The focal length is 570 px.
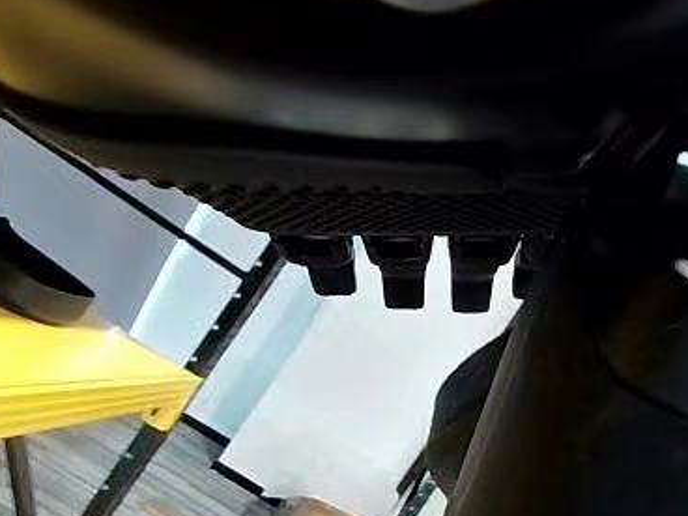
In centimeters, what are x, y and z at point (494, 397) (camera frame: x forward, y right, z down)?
(7.7, 2.1, 2.0)

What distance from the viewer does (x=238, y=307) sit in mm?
897

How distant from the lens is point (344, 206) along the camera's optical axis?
3.21 inches

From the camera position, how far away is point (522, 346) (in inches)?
2.81

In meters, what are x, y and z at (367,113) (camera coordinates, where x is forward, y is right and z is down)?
(0.060, 0.003, -0.014)

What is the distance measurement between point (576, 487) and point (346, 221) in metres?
0.049

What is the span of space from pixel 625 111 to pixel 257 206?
0.050 meters

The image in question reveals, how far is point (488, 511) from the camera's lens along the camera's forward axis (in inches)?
2.92

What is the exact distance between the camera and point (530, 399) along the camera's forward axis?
6.8 cm

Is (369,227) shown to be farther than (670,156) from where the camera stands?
Yes

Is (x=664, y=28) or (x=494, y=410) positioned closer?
(x=664, y=28)

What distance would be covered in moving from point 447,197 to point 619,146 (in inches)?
0.87

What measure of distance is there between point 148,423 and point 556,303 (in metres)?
0.910

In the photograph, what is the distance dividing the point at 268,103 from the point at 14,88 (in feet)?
0.083

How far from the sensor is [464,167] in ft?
0.201

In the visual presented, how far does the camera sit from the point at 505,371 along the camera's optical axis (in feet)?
0.249

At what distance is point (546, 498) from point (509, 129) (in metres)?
0.045

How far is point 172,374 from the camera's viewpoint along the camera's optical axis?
84.0cm

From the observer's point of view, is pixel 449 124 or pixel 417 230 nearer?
pixel 449 124

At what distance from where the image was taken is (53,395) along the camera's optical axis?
561mm

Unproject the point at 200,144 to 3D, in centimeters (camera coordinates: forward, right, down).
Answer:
(6.5, -1.4, -1.1)
